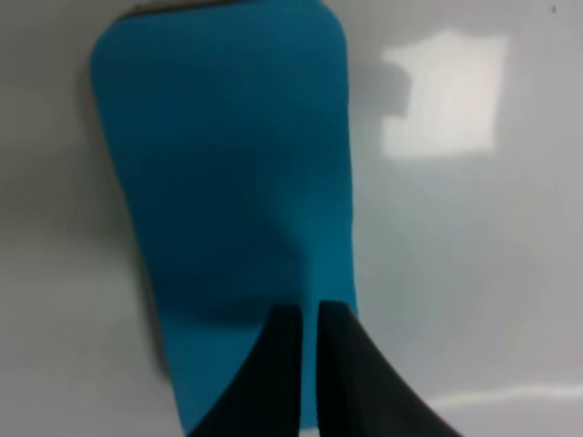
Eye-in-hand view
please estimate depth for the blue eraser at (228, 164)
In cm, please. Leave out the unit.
12.1

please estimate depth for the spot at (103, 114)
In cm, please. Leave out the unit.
11.3

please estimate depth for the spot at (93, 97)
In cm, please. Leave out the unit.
11.7

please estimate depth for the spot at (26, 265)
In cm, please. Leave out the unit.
12.8

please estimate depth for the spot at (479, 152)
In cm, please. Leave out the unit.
12.9

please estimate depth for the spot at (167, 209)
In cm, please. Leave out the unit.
12.5

